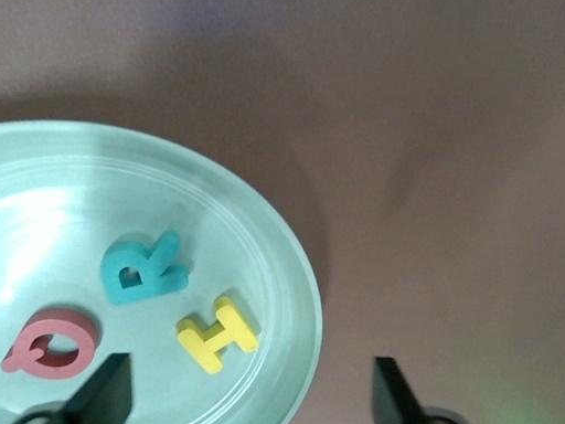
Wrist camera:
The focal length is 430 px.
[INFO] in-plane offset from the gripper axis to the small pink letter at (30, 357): 4 inches left, 0 inches up
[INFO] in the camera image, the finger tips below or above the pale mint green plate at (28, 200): below
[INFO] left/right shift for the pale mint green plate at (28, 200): 3 inches left
